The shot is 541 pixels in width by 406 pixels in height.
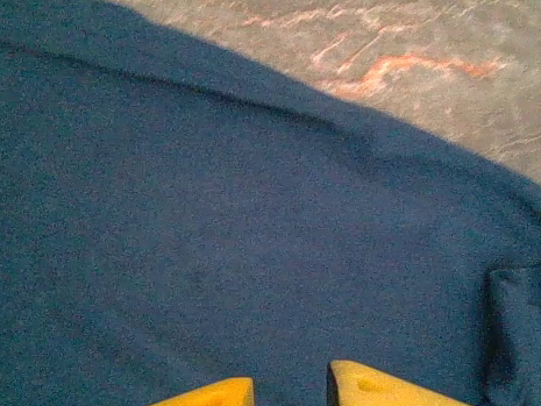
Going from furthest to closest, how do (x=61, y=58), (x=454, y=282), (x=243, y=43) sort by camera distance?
(x=454, y=282), (x=243, y=43), (x=61, y=58)

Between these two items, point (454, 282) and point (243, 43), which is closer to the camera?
point (243, 43)

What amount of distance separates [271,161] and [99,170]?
0.074 m

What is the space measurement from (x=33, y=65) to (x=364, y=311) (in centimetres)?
18.0

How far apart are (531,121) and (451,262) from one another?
0.097m

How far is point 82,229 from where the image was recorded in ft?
0.614

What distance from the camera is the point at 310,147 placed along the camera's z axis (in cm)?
21.8

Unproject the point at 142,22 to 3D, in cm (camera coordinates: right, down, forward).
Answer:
(-5.5, -7.7, 20.0)

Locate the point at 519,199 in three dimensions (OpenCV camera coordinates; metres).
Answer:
(0.135, -0.002, 0.244)

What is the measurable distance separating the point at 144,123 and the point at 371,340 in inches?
5.76

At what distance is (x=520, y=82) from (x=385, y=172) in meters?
0.104

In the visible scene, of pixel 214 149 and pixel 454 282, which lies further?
pixel 454 282

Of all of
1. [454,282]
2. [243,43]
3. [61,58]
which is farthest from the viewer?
[454,282]

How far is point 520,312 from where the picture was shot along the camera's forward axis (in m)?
0.223

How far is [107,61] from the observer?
19.2 cm

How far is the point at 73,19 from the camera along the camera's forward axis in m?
0.190

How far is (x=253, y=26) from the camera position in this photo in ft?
0.703

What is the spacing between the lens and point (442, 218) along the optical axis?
0.774ft

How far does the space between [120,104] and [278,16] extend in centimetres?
8.5

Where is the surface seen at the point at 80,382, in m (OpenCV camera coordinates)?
(-0.076, 0.072, 0.182)

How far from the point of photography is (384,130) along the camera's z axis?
0.753 ft

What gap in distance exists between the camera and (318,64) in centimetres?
22.2

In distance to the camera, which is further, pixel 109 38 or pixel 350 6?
pixel 350 6
